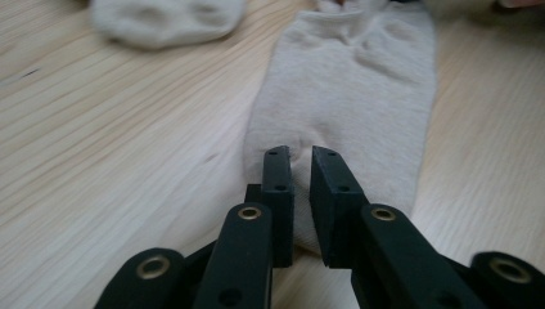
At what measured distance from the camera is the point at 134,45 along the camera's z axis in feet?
0.472

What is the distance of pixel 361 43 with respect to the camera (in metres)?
0.151

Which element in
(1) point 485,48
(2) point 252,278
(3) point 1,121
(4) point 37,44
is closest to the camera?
(2) point 252,278

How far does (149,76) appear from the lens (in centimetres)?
13.6

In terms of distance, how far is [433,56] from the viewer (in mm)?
153

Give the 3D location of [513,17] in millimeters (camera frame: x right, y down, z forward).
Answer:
(154, -88, 178)

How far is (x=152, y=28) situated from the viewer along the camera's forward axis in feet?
0.460

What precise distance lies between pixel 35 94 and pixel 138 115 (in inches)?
1.91

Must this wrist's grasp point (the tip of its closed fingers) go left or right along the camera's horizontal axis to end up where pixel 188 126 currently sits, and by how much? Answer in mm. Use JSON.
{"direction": "left", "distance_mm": 47}

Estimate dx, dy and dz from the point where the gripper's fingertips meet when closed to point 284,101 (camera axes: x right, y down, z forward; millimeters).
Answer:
(-4, -31, 8)

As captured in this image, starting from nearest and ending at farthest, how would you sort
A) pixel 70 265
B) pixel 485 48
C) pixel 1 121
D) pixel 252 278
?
1. pixel 252 278
2. pixel 70 265
3. pixel 1 121
4. pixel 485 48

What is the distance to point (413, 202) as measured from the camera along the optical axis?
0.115 m

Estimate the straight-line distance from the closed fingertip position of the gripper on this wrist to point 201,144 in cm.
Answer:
4.3

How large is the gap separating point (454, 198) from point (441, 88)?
61 mm

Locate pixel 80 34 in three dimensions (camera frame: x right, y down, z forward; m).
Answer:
(-0.101, -0.063, 0.145)

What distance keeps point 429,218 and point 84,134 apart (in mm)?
151

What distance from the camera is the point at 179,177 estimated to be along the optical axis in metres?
0.114

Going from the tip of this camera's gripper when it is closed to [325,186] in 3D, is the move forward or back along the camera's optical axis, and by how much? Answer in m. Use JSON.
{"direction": "back", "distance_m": 0.036}

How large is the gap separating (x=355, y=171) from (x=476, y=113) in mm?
86

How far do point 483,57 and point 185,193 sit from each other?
0.586 feet

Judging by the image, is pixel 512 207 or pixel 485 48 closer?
pixel 512 207

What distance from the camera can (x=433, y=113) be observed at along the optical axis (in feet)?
0.445

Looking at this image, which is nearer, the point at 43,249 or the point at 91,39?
the point at 43,249

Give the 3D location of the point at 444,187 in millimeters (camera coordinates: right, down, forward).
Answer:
(75, 14, 122)

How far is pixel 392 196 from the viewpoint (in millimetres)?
100

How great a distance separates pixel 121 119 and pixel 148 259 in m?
0.085

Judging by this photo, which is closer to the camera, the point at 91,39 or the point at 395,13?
the point at 91,39
